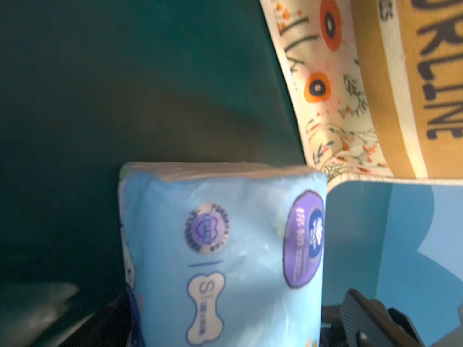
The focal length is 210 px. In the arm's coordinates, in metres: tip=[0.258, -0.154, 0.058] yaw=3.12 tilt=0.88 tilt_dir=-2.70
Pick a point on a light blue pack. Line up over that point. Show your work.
Light blue pack: at (226, 270)
Where the gripper would land: (183, 249)
Offset right in the picture: about -0.017 m (measured in the arm's xy plane; from this camera angle, the point appears right of the landing spot)
Offset up in the picture: about 0.020 m (measured in the arm's xy plane; from this camera angle, the point appears below the landing spot)
Picture right, in the arm's axes = (cos(yaw), sin(yaw)) = (cos(3.12), sin(3.12)) = (-1.000, 0.022)
Picture up, in the arm's axes = (-sin(yaw), cos(yaw)) = (-0.022, -1.000)
Move = offset right * picture right + offset up * picture up = -0.017 * (-1.000, 0.022) + 0.020 * (-0.022, -1.000) = (0.017, -0.020) m
Goal = tip + move = (0.258, -0.154) + (0.017, -0.020) = (0.275, -0.174) m
Distance to move = sqrt(0.017^2 + (-0.020)^2) = 0.026 m
Lined up before moving (within 0.02 m)? 0.026 >= 0.02, so no
